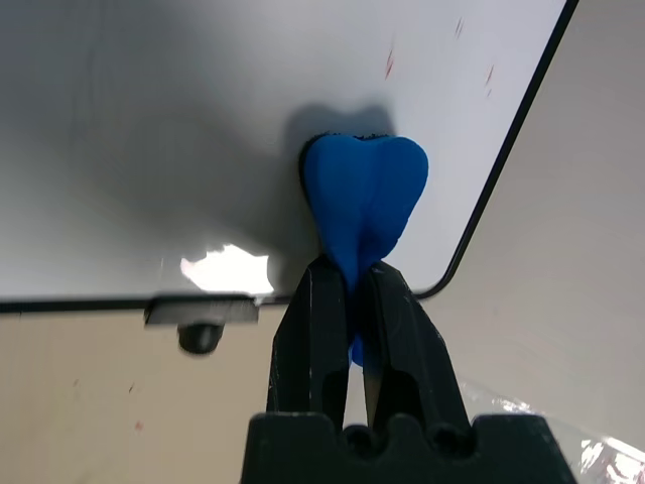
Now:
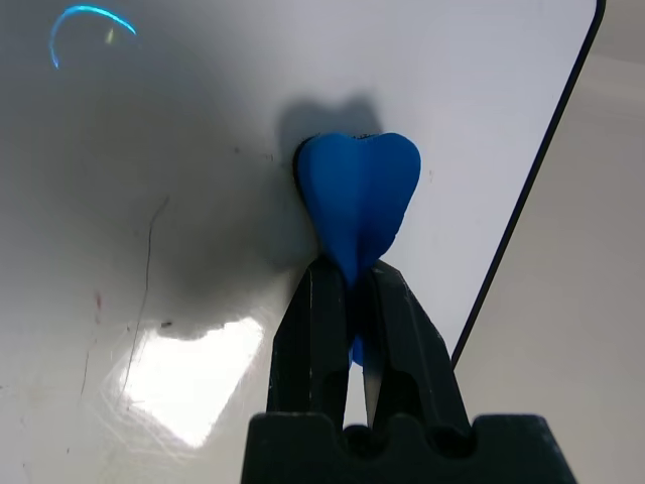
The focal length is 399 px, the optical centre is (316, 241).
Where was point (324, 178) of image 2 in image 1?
moved
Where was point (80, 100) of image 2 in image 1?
out of view
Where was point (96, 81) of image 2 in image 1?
out of view
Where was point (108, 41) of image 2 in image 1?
out of view
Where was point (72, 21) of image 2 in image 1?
out of view
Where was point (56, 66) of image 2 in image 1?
out of view
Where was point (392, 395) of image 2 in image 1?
on the gripper
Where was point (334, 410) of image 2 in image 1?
on the gripper
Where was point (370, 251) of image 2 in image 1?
moved
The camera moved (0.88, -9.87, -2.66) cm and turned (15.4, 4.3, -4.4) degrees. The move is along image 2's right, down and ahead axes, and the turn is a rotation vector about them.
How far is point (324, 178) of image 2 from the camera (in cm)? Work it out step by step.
In image 1: it moved, so can't triangulate
Depth by eye ~ 10.7 cm
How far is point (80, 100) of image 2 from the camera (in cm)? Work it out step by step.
In image 1: out of view, so can't triangulate
Depth by eye ~ 8.7 cm
